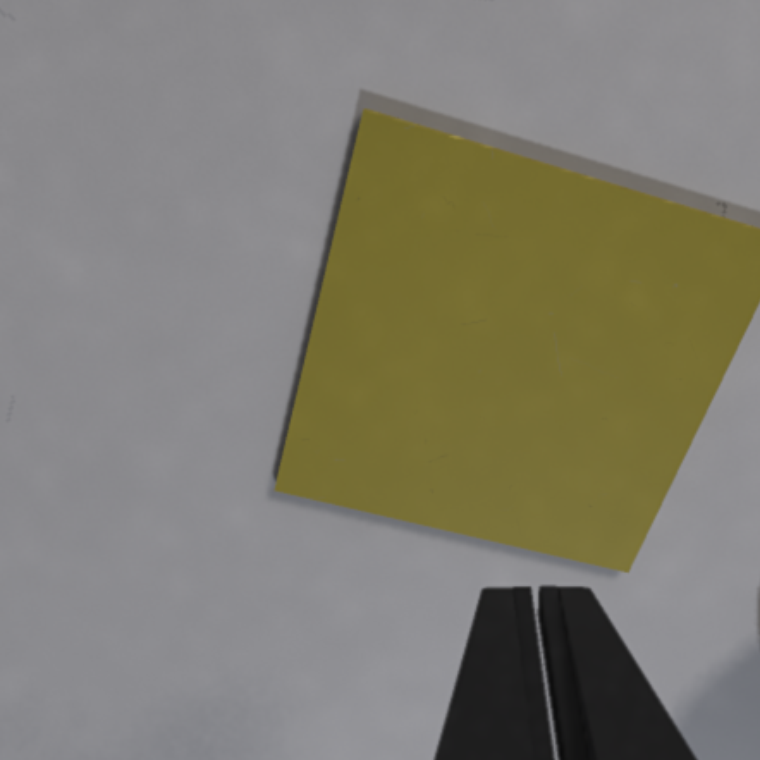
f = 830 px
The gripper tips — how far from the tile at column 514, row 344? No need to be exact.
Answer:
3 inches.
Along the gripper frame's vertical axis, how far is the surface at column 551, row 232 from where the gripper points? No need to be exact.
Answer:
Up: 1 inch.
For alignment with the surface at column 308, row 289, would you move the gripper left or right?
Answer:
Left.
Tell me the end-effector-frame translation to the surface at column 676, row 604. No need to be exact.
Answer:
Right: 2 inches, down: 3 inches, forward: 3 inches.
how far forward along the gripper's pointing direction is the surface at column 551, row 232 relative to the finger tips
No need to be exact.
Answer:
3 inches.
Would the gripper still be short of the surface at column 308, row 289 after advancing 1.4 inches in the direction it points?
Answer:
Yes.
